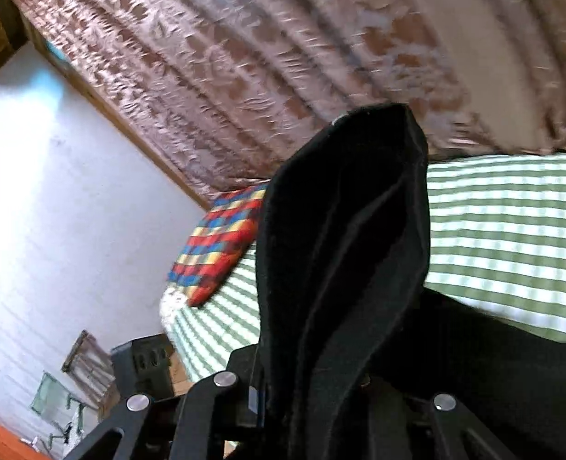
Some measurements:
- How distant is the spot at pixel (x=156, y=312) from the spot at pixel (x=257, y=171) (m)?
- About 1.386 meters
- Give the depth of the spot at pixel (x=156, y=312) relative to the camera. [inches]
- About 68.7 inches
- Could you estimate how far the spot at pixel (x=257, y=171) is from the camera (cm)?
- About 88.0 centimeters
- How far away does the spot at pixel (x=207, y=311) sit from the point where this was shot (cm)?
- About 63.4 centimeters
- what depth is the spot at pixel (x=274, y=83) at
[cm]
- About 48.9 centimeters
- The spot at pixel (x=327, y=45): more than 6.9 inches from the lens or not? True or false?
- True
